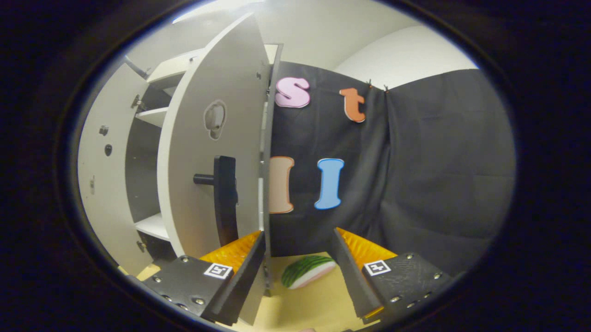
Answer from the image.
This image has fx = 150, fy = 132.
Operator: Find the distance between the watermelon slice near <307, 271> and the camera. Use centimetres.
Robot: about 48.3 centimeters
Operator: Which of these two is further from the camera: point <389, 225>, point <261, 98>?
Robot: point <389, 225>
Operator: Distance between point <389, 225> and the watermelon slice near <307, 271> please
Use centimetres.
Robot: about 65.2 centimeters
Operator: Determine whether point <407, 197> is positioned at a distance of less than 200 centimeters from the camera. Return a boolean.
Robot: true
Operator: Which is farther from the spot the photo was taken from, point <372, 261> or point <375, 175>?
Robot: point <375, 175>
